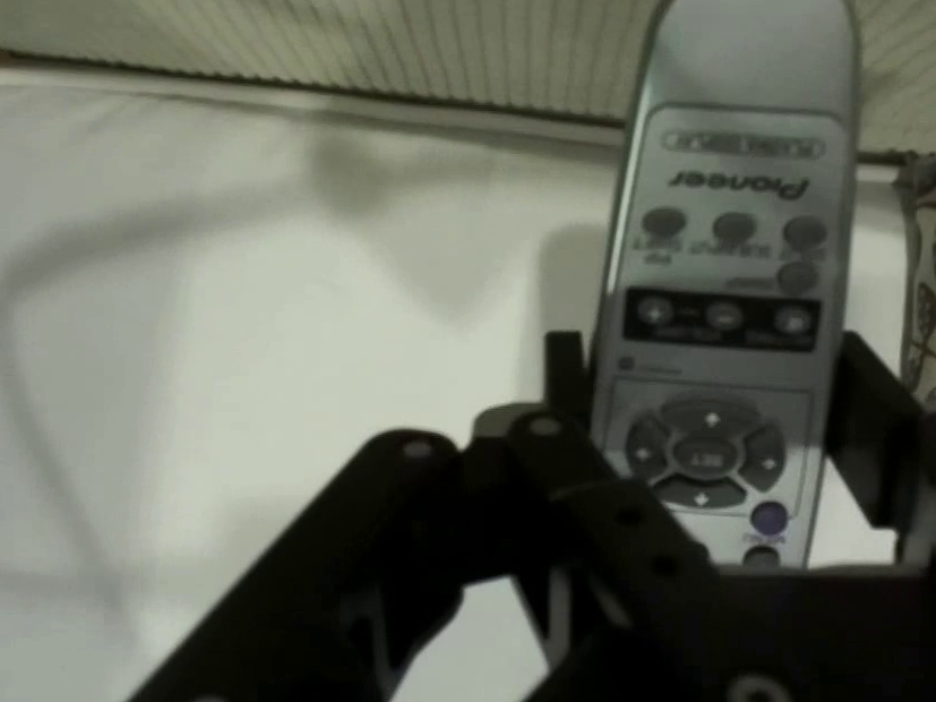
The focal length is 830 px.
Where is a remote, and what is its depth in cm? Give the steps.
Location: (722, 307)
Opposite edges: (611, 237), (847, 271)
Size in the image = √((847 − 611)² + (271 − 237)²) = 238 px
Physical size ≈ 4.3 cm
Depth = focal length × physical size / size in the image = 830 × 4.3 / 238 = 15.0 cm
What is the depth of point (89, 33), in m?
0.26
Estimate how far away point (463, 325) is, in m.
0.27
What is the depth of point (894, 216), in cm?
28.6
